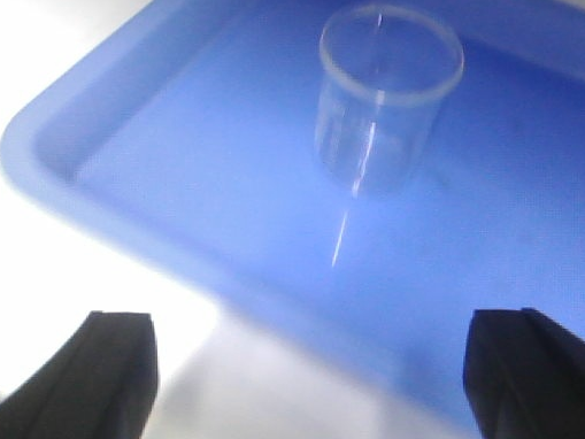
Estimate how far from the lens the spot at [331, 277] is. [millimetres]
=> 260 mm
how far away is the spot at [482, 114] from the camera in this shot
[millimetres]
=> 320 mm
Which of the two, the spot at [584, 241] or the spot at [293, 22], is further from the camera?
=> the spot at [293, 22]
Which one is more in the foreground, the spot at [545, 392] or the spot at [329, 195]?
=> the spot at [545, 392]
